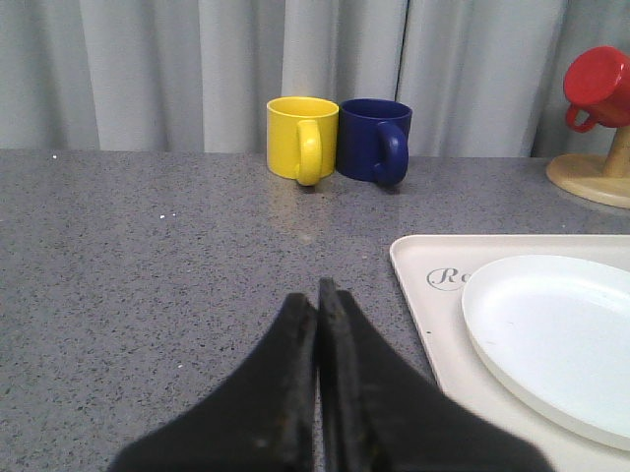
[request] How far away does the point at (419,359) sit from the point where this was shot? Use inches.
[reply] It's about 13.1 in away.
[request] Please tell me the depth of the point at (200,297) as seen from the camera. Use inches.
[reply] Maybe 15.0 in.
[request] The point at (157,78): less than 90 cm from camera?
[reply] Yep
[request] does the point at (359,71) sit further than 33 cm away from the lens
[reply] Yep
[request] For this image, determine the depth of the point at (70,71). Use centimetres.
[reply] Approximately 63.5 cm.
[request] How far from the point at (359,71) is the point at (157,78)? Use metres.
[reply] I get 0.265 m.
